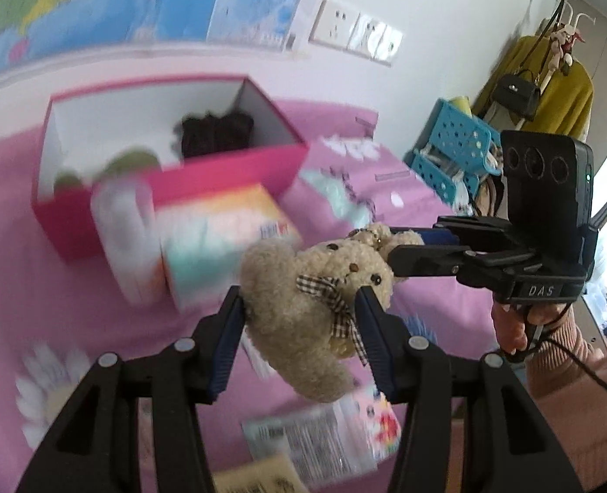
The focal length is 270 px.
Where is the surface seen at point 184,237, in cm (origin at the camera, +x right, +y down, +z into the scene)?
(-9.4, -0.6, 20.0)

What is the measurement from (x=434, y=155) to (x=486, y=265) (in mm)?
860

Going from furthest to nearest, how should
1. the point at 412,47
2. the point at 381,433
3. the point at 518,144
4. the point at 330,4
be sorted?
the point at 412,47, the point at 330,4, the point at 381,433, the point at 518,144

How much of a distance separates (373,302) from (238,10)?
0.398 metres

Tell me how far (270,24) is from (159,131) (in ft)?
0.770

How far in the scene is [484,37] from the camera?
54.2 centimetres

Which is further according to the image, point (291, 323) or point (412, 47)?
point (412, 47)

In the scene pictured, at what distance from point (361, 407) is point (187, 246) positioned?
19.3 centimetres

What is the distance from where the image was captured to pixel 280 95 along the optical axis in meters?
0.429

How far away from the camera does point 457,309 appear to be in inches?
13.16

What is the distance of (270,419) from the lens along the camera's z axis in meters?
0.186

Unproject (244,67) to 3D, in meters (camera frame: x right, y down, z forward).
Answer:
(-0.093, -0.278, 0.344)

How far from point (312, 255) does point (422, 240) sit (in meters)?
0.081

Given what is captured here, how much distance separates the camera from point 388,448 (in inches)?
6.72

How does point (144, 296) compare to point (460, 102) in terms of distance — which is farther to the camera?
point (460, 102)

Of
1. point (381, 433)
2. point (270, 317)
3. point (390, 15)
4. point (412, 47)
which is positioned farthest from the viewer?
point (412, 47)

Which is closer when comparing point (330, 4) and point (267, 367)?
point (267, 367)

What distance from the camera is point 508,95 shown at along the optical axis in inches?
28.46

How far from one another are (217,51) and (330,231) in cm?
30.9

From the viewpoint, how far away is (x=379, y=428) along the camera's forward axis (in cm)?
18.2

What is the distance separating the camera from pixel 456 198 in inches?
31.89

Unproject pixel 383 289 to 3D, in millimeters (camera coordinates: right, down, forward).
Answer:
(41, 22, 132)

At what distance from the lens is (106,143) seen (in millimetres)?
276
